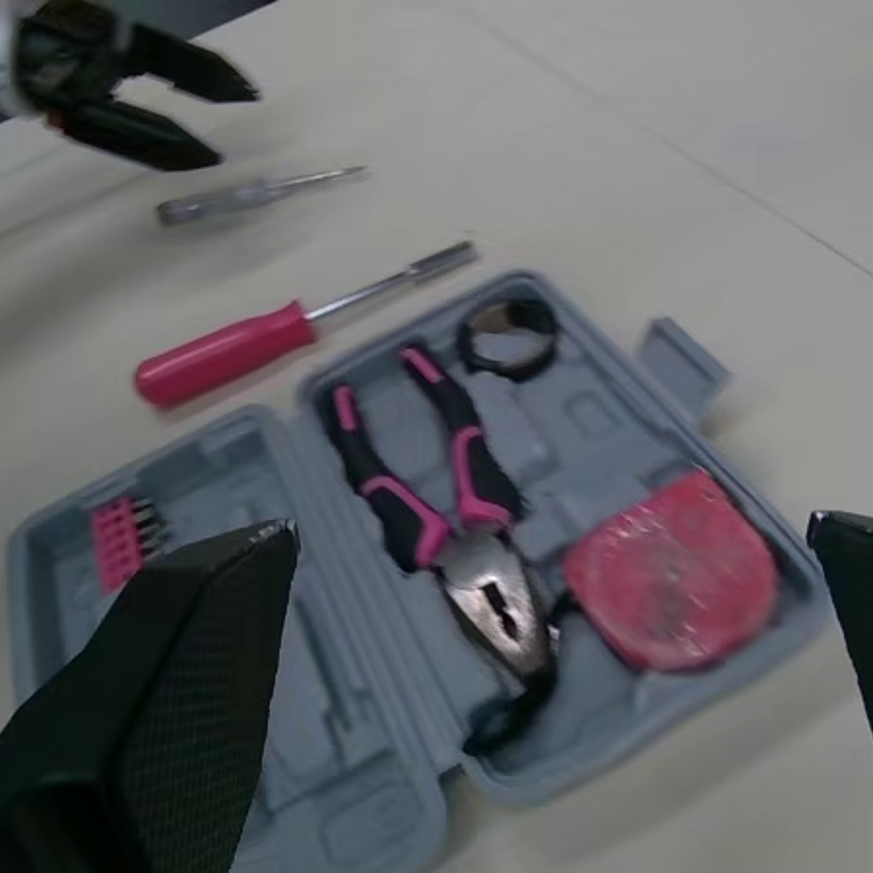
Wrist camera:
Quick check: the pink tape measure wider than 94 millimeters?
No

